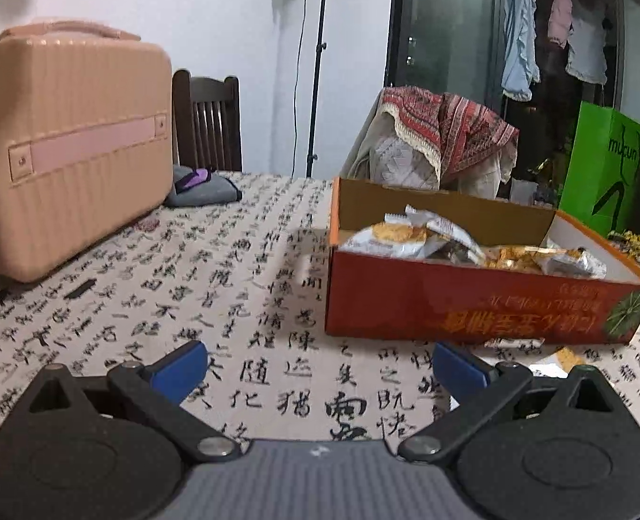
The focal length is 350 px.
Seen from the camera, pixel (76, 10) lies at a depth of 0.364 m.
The range from the camera to pixel (286, 145) is 1.809 m.
The estimated depth of pixel (35, 302) from the camera is 0.244 m.
Pixel (222, 182) appears at a camera distance of 0.598 m.
Pixel (74, 82) sits 0.247 m from the camera.
